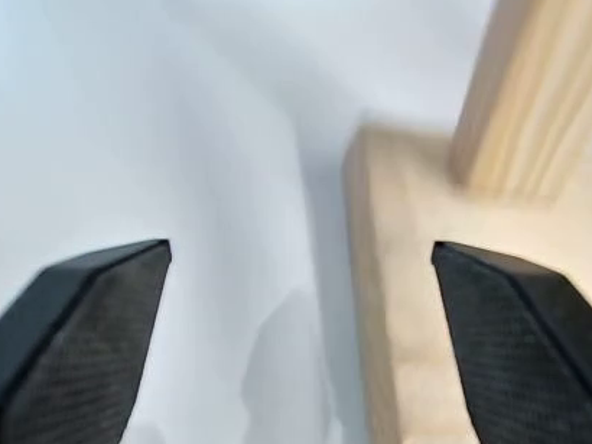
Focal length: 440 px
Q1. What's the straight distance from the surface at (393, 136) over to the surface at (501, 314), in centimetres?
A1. 12.8 centimetres

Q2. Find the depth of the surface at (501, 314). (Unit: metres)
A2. 0.072 metres

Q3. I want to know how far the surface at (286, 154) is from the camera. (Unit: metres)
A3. 0.199 metres

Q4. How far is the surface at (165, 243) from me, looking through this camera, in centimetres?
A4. 9.7 centimetres

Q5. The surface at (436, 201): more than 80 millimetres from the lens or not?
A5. yes

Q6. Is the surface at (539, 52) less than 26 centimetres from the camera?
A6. yes

